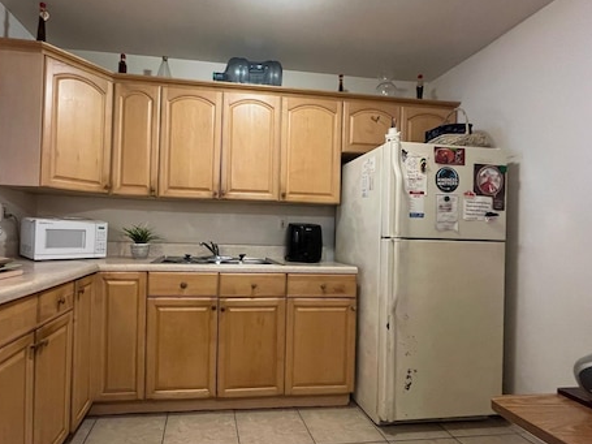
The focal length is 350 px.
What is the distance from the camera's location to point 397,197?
202 cm

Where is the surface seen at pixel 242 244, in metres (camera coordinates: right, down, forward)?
(-0.44, 0.18, 2.73)

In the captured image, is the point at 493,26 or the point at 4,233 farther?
the point at 493,26

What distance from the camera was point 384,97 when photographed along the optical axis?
8.94 ft

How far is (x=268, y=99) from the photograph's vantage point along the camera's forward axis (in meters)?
2.49

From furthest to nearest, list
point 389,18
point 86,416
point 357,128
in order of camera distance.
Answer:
point 357,128 > point 389,18 > point 86,416

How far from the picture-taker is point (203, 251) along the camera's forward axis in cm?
266

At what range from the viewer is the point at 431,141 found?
2.41 m

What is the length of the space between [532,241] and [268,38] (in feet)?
6.74

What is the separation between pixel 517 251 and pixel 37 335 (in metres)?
2.57

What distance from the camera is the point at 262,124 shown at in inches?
97.6

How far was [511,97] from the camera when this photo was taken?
2400 millimetres

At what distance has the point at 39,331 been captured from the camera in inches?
49.1

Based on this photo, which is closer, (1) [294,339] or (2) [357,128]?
(1) [294,339]

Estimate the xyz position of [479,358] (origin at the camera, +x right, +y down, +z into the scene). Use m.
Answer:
(1.03, 0.79, 2.15)

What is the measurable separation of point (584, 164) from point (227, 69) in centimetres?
217

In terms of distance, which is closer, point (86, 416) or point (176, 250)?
point (86, 416)

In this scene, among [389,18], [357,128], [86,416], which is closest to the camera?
[86,416]

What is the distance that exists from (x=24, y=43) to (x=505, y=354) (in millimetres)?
3376

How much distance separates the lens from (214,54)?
8.45ft

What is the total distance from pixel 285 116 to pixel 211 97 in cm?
53

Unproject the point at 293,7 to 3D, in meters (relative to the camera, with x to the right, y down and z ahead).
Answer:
(-0.03, -1.24, 2.08)

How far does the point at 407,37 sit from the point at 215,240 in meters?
1.93
